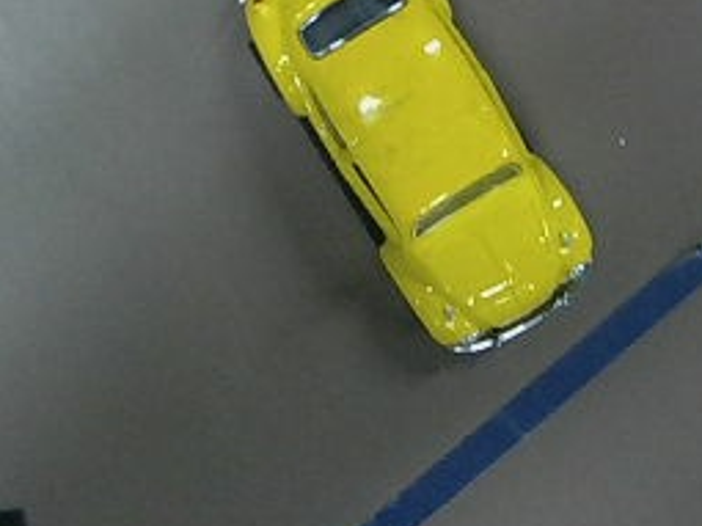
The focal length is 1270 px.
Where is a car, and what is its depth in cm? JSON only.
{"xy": [480, 232], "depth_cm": 30.1}
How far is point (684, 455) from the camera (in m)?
0.322
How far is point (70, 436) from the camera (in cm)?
31.2
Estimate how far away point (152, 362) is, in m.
0.312
